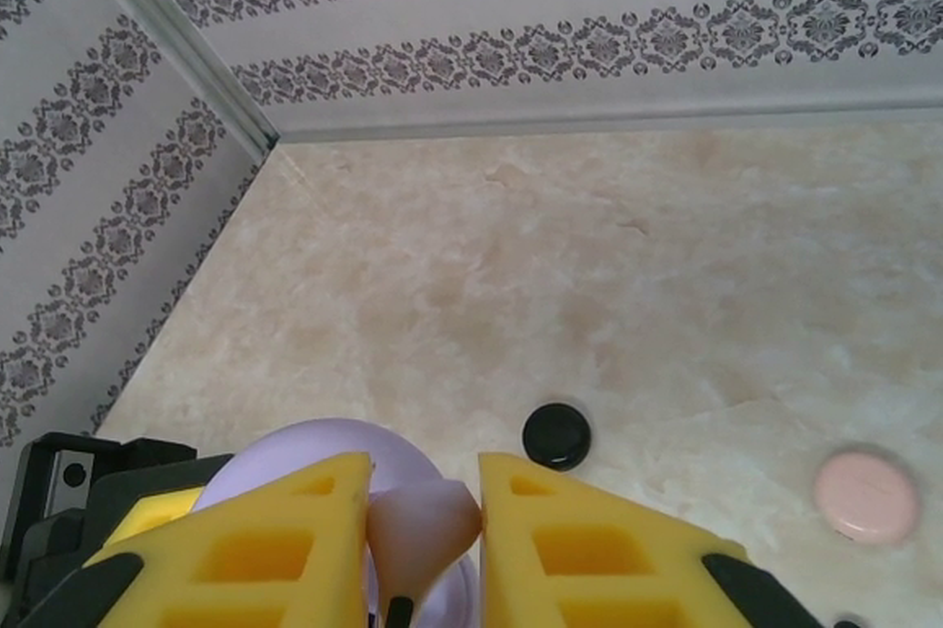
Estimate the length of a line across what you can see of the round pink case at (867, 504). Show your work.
Real span ≈ 5.2 cm
Opposite edges: (867, 449), (867, 543)
Span in pixels = 543 - 449 = 94 px
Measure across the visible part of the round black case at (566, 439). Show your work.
Real span ≈ 4.6 cm
Opposite edges: (528, 421), (588, 450)
Span in pixels = √((588 - 528)² + (450 - 421)²) = 67 px
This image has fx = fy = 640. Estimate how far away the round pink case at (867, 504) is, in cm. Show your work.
Distance from the camera = focal length · real span / span in pixels = 640 · 5.2 / 94 = 35.4 cm
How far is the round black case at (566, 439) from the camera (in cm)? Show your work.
Distance from the camera = focal length · real span / span in pixels = 640 · 4.6 / 67 = 43.9 cm
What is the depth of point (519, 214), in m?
0.618
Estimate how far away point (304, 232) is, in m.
0.741
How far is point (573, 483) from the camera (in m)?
0.080
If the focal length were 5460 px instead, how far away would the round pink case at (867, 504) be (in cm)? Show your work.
Distance from the camera = focal length · real span / span in pixels = 5460 · 5.2 / 94 = 302.0 cm
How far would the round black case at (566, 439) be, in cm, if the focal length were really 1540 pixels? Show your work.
Distance from the camera = focal length · real span / span in pixels = 1540 · 4.6 / 67 = 105.7 cm
